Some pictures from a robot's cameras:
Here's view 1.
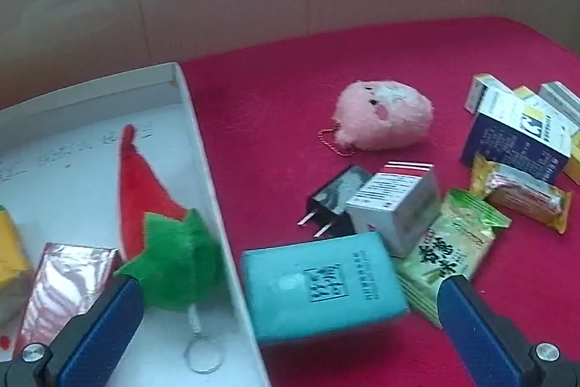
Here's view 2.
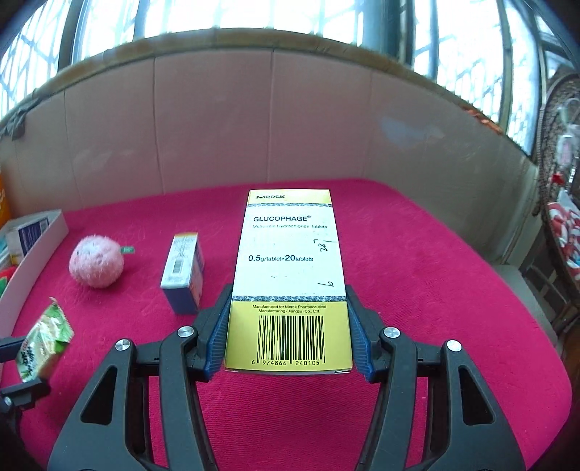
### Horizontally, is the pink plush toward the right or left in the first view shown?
right

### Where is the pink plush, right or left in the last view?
left

